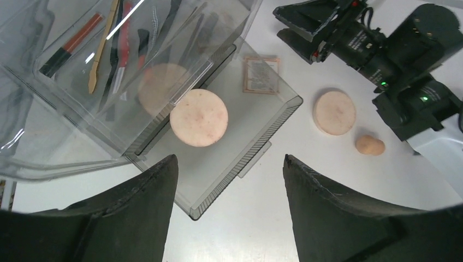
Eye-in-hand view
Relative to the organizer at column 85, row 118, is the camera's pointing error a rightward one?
Yes.
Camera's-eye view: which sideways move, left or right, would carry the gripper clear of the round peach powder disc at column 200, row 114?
Right.
